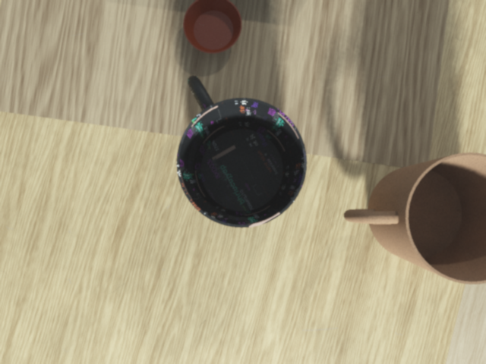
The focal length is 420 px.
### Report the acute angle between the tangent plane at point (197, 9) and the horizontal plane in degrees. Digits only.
62

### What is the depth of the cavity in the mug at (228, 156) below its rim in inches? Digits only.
3.6

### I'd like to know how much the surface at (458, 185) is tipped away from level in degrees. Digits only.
88

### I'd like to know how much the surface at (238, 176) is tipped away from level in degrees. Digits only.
0

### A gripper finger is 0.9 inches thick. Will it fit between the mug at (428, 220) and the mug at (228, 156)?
yes

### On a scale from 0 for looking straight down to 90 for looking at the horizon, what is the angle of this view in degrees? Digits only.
2

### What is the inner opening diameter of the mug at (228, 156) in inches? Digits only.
3.7

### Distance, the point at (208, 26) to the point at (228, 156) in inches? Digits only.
5.1

